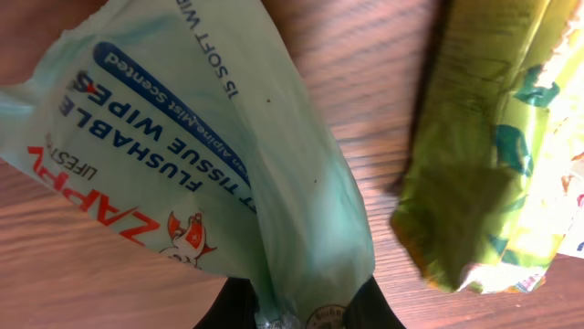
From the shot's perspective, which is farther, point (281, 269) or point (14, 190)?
point (14, 190)

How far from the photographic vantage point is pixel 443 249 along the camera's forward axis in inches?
4.17

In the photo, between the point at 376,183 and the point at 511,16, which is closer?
the point at 511,16

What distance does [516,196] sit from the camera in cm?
8.6

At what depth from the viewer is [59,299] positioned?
18.6cm

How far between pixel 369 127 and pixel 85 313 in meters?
0.216

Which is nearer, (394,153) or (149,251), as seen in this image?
(394,153)

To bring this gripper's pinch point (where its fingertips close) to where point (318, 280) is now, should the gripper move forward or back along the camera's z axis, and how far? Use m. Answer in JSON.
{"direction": "back", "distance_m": 0.027}

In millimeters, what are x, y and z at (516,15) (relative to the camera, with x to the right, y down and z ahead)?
(63, -42, 83)

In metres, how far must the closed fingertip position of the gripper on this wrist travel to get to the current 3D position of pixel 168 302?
0.134

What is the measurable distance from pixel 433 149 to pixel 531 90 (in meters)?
0.036

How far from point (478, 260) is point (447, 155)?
3.6cm

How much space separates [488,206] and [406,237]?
0.040 m

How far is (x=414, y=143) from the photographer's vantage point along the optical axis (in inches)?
4.90

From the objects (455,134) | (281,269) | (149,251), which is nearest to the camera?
(281,269)

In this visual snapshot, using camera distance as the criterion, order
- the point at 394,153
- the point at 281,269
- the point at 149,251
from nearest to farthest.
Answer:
the point at 281,269, the point at 394,153, the point at 149,251

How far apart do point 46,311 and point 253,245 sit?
0.203 meters

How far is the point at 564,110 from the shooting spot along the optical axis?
8.5 cm

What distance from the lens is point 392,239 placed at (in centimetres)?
15.9

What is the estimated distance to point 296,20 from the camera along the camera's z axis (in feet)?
0.328

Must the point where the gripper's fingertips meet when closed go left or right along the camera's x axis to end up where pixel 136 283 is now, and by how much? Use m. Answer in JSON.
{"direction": "left", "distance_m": 0.094}

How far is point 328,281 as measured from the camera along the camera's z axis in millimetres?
68

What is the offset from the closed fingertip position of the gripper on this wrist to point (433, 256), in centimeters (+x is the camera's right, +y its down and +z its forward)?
(5.3, 0.0, 1.5)

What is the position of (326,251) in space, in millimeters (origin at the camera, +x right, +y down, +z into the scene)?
(8, 20, 70)

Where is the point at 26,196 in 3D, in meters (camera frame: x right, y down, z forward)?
(-0.128, 0.015, 0.140)

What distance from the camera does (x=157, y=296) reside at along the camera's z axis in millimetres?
185

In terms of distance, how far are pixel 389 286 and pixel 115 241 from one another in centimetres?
16.0
